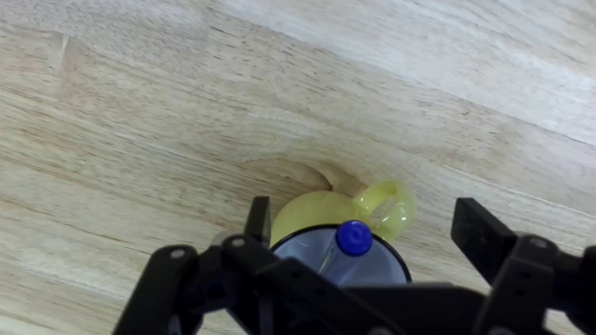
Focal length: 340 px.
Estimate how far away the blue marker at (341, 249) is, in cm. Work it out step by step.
Physical span ≈ 1.6 cm
Edge pixels: (330, 243), (357, 257)
Span in pixels = √((357 − 330)² + (257 − 243)²) = 30 px
Depth = focal length × physical span ÷ span in pixels = 340 × 1.6 ÷ 30 = 18.1 cm
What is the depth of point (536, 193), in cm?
27.7
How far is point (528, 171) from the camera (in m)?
0.27
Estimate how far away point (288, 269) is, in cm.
9.4
